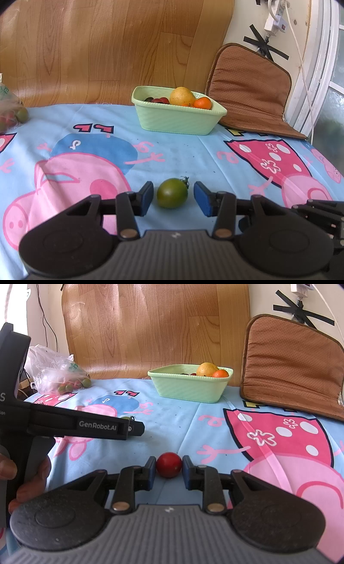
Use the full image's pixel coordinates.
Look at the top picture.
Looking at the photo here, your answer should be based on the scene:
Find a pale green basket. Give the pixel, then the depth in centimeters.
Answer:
[172, 122], 26.1 centimeters

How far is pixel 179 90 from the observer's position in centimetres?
33.7

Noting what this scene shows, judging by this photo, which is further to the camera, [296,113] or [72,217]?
[296,113]

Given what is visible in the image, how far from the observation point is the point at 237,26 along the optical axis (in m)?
0.343

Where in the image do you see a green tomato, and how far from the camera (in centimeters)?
(172, 193), 13.2 centimeters

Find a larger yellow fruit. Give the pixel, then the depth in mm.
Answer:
[182, 98], 333 mm

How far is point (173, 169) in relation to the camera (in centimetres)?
19.7

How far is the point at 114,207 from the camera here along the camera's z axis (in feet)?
0.286

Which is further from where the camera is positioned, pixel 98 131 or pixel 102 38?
pixel 102 38

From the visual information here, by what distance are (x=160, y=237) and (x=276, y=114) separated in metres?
0.631

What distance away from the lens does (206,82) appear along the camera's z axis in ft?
1.420

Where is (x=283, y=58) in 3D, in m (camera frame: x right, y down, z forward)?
(0.401, -0.333, 0.426)

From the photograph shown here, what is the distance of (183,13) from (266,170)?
0.390 m

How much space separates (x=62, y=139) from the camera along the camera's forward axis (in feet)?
0.659

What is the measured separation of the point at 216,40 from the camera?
0.358m

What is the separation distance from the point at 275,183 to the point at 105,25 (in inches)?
18.82

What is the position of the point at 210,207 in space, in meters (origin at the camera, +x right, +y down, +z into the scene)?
(0.023, 0.039, 0.098)

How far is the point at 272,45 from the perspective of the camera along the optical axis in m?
0.389

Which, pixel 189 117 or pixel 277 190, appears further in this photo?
pixel 189 117

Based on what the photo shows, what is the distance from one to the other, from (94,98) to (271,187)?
43.1 cm
